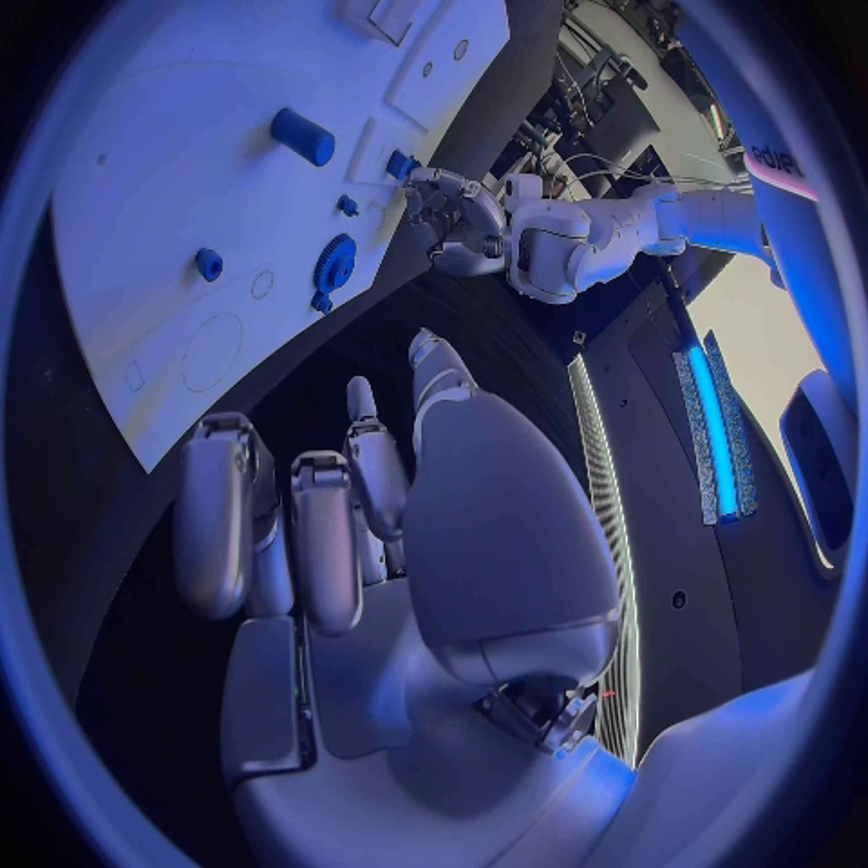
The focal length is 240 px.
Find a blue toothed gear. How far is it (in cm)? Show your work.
Pixel: (335, 263)
Edges: (314, 306), (349, 237)
Size in the image = √((349 − 314)² + (306 − 237)²) = 77 px
True size ≈ 7.6 cm
Distance from the camera = focal length × true size ÷ size in the image = 240 × 7.6 ÷ 77 = 23.7 cm
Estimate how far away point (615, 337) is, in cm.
241.3
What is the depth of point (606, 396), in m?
2.29
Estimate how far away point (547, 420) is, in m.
1.91
